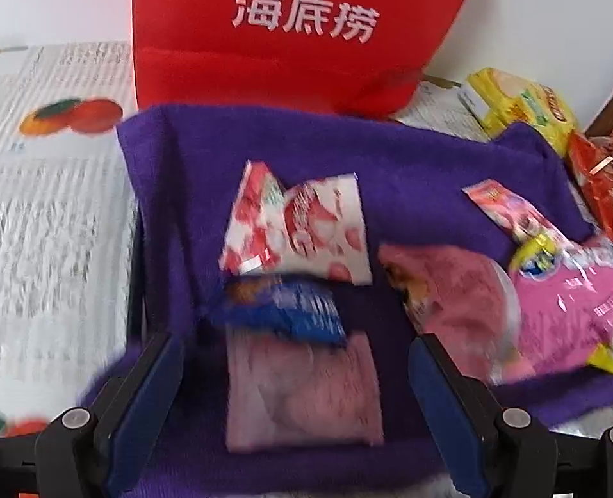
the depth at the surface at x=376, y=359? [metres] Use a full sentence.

From where the picture was taken, the surface at x=376, y=359 is about 0.196 metres away.

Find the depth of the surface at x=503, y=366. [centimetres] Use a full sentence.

The range from the camera to the surface at x=503, y=366 is 17.1 centimetres.

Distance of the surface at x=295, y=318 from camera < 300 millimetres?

yes

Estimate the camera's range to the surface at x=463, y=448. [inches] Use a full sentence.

The range from the camera to the surface at x=463, y=448 is 2.9 inches.

